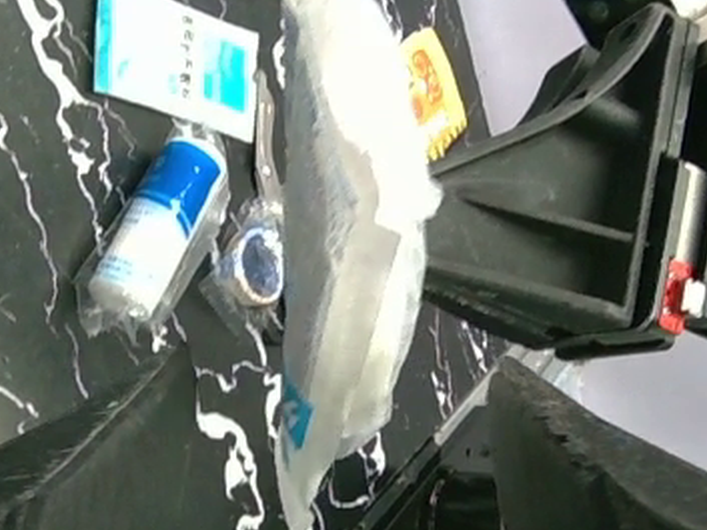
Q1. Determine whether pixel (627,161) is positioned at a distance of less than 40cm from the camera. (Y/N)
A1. Y

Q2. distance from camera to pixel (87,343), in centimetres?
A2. It's 32cm away.

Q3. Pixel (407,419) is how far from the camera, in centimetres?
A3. About 51cm from the camera.

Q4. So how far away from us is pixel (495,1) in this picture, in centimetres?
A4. About 66cm from the camera.

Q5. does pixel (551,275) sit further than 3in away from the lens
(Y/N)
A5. Y

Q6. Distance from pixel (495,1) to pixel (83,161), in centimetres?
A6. Around 44cm, point to point.

